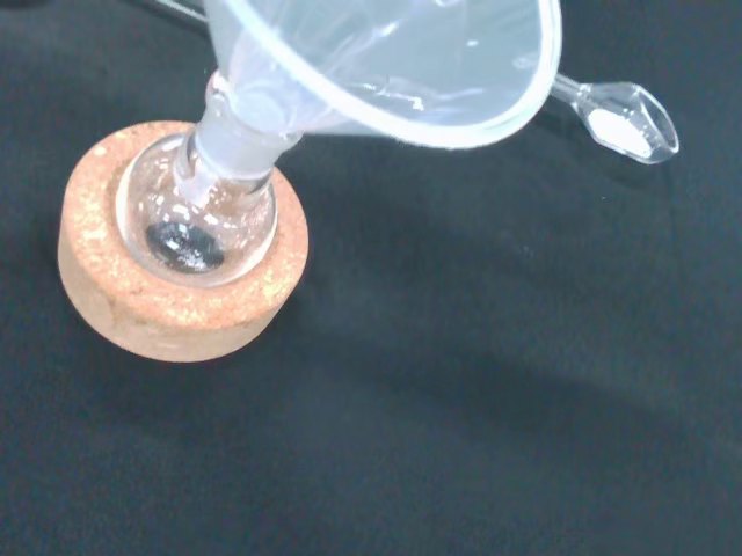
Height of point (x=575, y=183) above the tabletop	0.0 centimeters
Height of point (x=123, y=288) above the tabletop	3.1 centimeters
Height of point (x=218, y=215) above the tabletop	4.8 centimeters
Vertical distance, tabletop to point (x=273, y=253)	3.2 centimeters
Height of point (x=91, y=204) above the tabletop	3.0 centimeters
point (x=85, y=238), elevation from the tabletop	3.0 centimeters
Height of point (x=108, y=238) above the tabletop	3.1 centimeters
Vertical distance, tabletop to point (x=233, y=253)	3.6 centimeters
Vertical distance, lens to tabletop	22.8 centimeters
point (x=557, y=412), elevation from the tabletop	0.0 centimeters
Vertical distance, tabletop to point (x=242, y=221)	4.6 centimeters
